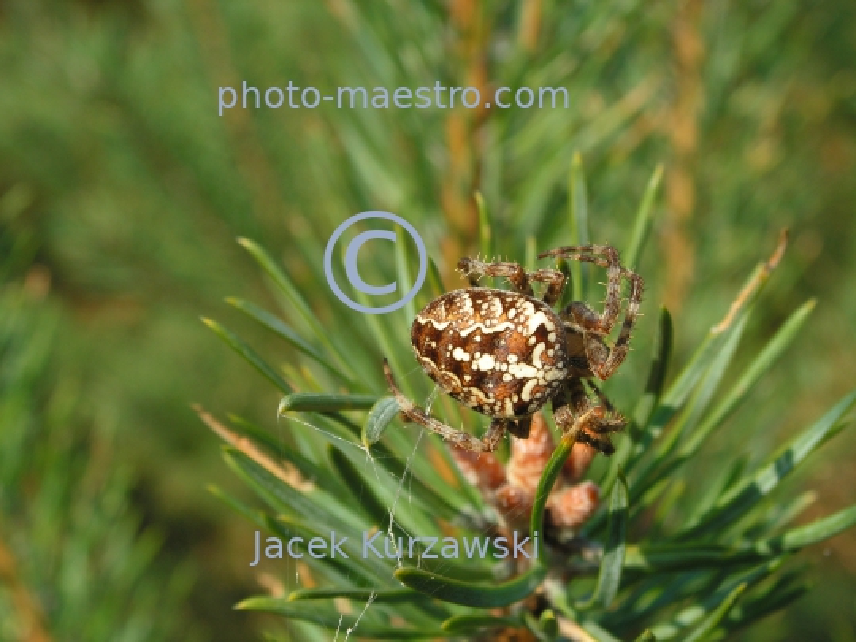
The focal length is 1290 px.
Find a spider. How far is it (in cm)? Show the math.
Pixel: (523, 351)
Opposite edges: (390, 385), (634, 322)
Apparent size = sqrt((634 - 390)^2 + (385 - 322)^2) = 252 px
Real size ≈ 1.9 cm
Depth = focal length * real size / apparent size = 1290 * 1.9 / 252 = 9.7 cm
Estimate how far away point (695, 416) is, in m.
0.101
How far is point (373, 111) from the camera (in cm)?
14.3
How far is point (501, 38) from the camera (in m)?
0.137
